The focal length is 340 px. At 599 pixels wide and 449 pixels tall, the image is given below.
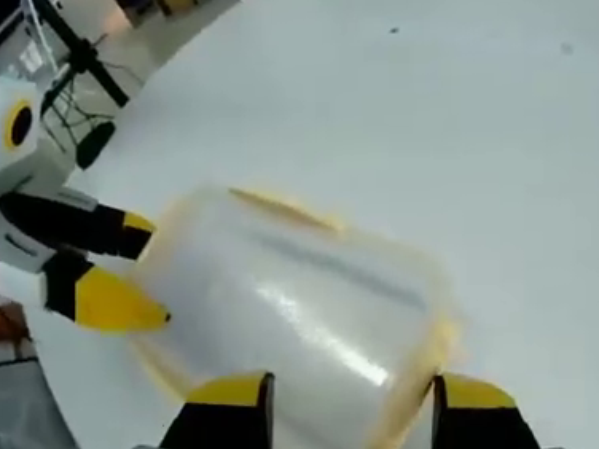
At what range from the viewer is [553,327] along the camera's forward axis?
0.145 metres

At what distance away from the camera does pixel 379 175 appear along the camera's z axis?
0.814 ft

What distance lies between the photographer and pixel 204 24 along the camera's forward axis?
3.195 metres

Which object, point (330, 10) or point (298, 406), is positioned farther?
point (330, 10)

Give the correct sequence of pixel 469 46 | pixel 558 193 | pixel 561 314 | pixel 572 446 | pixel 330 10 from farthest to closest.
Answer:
pixel 330 10, pixel 469 46, pixel 558 193, pixel 561 314, pixel 572 446

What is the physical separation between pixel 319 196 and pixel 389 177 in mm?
56

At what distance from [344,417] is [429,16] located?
44.4 centimetres

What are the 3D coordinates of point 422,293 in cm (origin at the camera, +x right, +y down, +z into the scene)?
(7.2, 4.1, 18.6)

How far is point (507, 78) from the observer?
0.821 ft

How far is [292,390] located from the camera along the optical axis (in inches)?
7.04

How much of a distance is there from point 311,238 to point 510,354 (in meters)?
0.150

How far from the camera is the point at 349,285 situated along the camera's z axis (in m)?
0.203

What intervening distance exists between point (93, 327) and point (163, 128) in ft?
1.208

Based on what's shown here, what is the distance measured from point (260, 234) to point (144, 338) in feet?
0.437

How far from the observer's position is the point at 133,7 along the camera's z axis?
433.6 centimetres

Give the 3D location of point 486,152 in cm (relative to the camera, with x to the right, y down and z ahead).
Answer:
(13.9, -5.6, 22.1)

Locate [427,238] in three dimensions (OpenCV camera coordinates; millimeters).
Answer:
(83, 9, 207)

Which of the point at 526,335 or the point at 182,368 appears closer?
the point at 526,335

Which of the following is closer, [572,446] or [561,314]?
[572,446]

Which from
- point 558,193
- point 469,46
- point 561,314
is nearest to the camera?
point 561,314

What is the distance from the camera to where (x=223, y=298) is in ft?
0.772

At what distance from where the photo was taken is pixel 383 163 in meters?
0.254

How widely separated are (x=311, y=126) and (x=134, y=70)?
3.855 m
